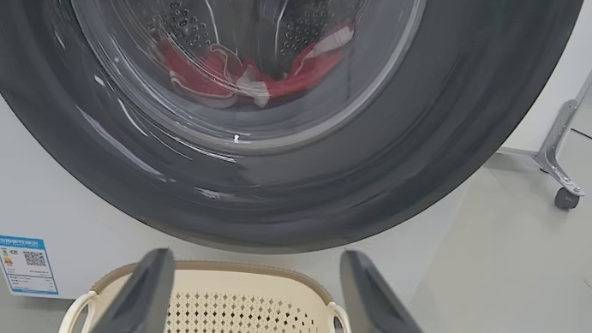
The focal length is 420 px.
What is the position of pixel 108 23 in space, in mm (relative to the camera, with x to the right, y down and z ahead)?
(-162, -124, 359)

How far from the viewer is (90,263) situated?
0.467m

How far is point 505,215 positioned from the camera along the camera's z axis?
905 millimetres

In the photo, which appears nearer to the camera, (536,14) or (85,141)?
(536,14)

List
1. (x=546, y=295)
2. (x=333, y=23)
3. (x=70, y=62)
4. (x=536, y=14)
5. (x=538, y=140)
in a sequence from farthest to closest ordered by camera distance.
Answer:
(x=538, y=140), (x=546, y=295), (x=333, y=23), (x=70, y=62), (x=536, y=14)

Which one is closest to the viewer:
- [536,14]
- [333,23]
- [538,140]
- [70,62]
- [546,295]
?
[536,14]

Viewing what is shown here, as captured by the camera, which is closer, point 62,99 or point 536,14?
point 536,14

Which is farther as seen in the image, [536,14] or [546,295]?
[546,295]

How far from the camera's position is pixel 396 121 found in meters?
0.371

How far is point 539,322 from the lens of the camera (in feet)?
2.158

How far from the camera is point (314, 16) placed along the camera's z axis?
1.314 ft

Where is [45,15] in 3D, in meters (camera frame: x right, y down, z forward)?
(-0.199, -0.121, 0.324)

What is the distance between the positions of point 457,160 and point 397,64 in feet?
0.331

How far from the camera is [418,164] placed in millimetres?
342

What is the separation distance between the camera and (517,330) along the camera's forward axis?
0.635 m

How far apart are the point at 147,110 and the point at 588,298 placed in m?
0.777

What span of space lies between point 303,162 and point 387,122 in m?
0.080

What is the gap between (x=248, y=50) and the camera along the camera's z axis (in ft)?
1.389

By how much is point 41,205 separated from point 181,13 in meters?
0.246

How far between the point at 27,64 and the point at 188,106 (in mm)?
137

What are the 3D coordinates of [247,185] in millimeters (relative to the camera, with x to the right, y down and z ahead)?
(-45, 18, 384)

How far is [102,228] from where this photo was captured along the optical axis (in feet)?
1.449

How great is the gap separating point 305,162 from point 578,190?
2.758 feet
